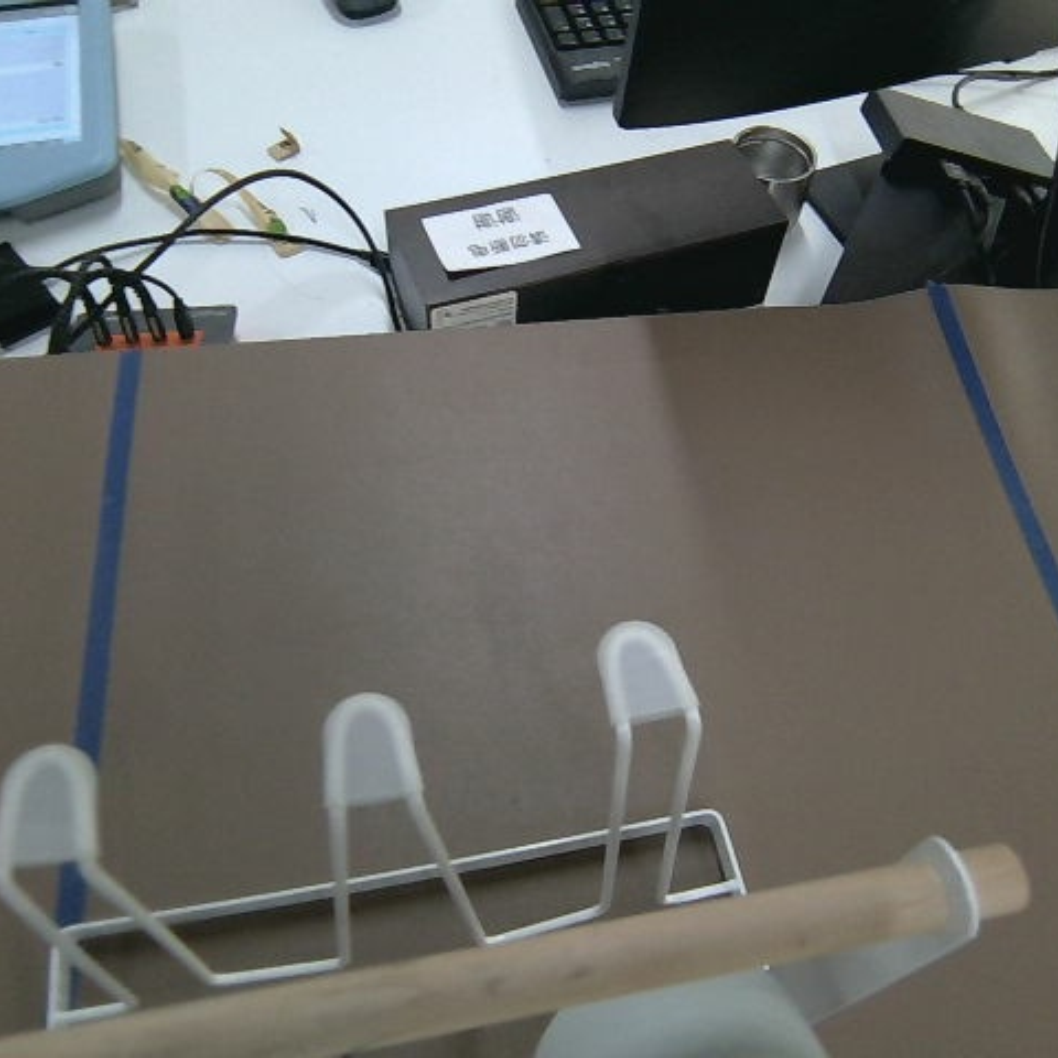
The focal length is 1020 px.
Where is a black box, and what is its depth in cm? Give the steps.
Pixel: (677, 230)
Opposite edges: (400, 292), (782, 213)
Apparent size = √((782 - 400)² + (292 - 213)²) = 390 px
Real size ≈ 23.1 cm
Depth = focal length × real size / apparent size = 1020 × 23.1 / 390 = 60.4 cm
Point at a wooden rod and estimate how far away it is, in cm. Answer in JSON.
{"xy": [349, 1012], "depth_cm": 17.7}
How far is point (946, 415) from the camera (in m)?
0.487
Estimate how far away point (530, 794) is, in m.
0.379
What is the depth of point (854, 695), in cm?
40.8
